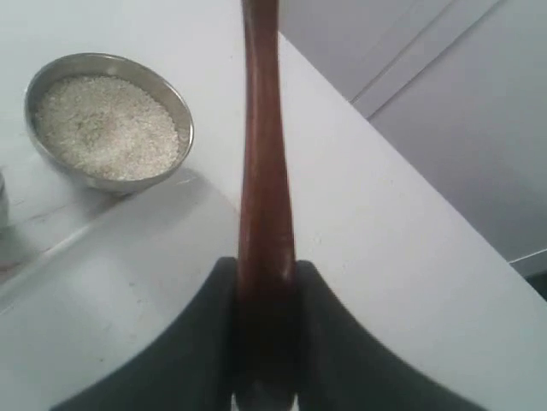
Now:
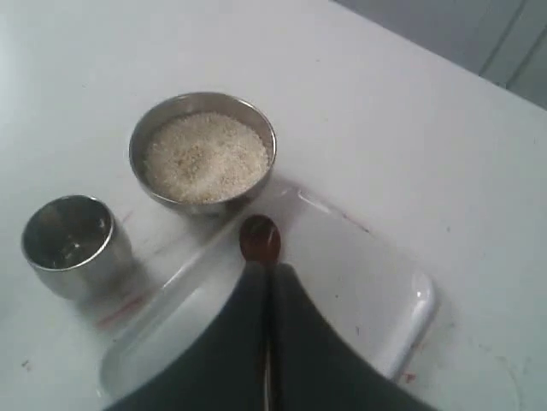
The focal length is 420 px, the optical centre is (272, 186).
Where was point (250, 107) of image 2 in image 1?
[171, 88]
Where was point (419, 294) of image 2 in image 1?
hidden
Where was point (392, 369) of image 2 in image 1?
hidden
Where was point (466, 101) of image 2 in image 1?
[348, 132]
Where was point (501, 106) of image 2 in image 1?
[372, 144]
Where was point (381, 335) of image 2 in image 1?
hidden
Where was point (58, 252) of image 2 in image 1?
out of view
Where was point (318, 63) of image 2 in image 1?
[231, 59]
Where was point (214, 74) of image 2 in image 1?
[124, 35]
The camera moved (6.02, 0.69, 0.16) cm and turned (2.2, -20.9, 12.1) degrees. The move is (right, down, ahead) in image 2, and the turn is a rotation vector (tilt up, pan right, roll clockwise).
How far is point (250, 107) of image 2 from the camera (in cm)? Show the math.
Match in image 1: (171, 88)
Lens distortion: small
Without the rotation = (171, 88) rotated by (-2.2, 20.9, -12.1) degrees = (309, 114)
Parallax in x = 309 - 250 = 59 px
Pixels from centre = 309 - 272 = 37 px
Depth = (focal length × move right - pixels from centre × move ahead) / parallax = (420 × 6.02 - 37 × 0.16) / 59 = (2528.4 - 5.92) / 59 = 2522.48 / 59 = 42.8 cm
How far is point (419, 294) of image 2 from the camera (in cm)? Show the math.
Match in image 1: hidden, so can't triangulate
Depth ≈ 40.2 cm
